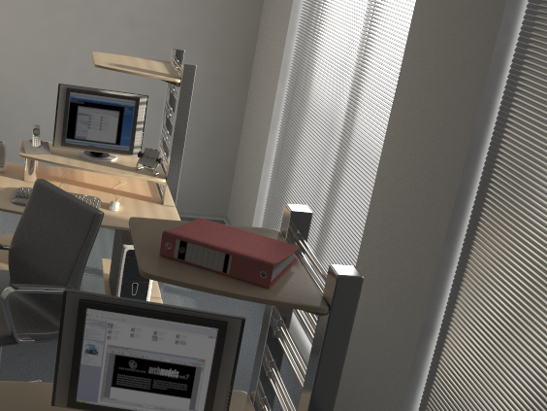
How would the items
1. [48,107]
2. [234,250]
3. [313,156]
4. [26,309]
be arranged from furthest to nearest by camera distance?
[48,107]
[313,156]
[26,309]
[234,250]

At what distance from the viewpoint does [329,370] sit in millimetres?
2276

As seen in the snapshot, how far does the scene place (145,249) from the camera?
2356 mm

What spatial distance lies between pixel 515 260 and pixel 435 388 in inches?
29.8

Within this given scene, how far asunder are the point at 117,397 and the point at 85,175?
2939 mm

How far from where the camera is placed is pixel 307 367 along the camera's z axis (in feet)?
7.66

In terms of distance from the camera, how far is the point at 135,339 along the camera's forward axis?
7.98 feet

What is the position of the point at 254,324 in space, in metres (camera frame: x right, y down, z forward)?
(-0.12, 0.74, 5.40)

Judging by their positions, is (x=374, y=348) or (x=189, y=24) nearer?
(x=374, y=348)

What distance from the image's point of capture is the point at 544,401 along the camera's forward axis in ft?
9.42

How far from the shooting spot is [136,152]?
509 centimetres

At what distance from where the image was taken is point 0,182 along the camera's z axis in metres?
4.85

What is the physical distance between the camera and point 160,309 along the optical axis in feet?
7.93

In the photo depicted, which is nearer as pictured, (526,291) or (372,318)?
(526,291)

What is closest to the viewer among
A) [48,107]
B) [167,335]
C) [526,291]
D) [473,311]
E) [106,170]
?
[167,335]

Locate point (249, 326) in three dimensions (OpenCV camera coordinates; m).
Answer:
(-0.15, 0.75, 5.35)

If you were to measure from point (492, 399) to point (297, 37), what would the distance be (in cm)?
335

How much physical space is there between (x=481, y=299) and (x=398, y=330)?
1.95 ft

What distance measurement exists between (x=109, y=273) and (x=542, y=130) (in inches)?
124

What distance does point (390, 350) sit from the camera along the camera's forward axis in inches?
152

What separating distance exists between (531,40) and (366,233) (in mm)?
1418

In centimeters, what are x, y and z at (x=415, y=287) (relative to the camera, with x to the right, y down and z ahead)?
(60, 35, 369)

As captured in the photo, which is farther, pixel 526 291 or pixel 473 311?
pixel 473 311
